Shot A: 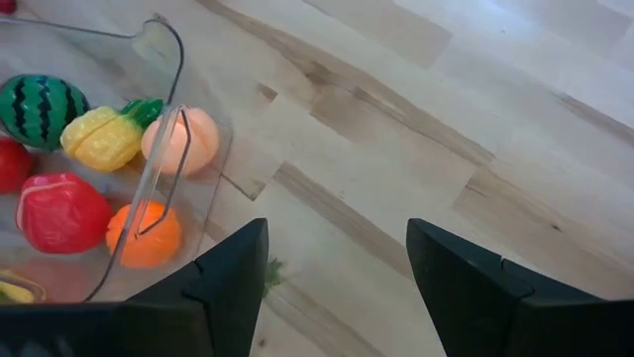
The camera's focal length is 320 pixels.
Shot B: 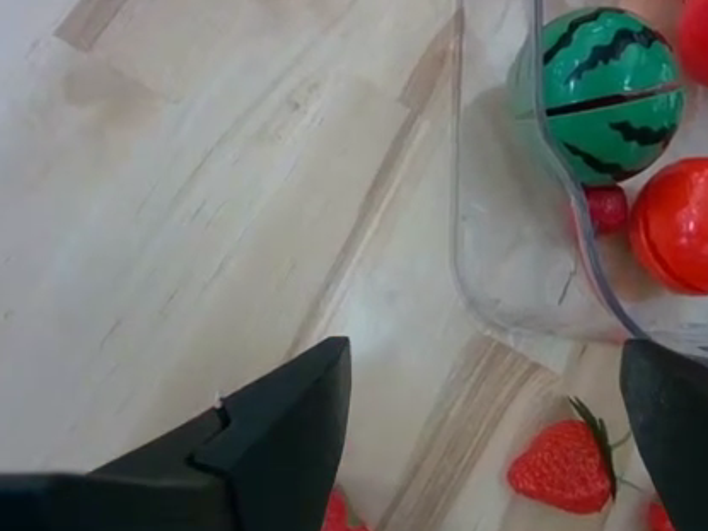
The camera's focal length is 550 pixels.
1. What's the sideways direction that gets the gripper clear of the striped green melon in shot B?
left
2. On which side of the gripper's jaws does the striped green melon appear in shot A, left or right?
left
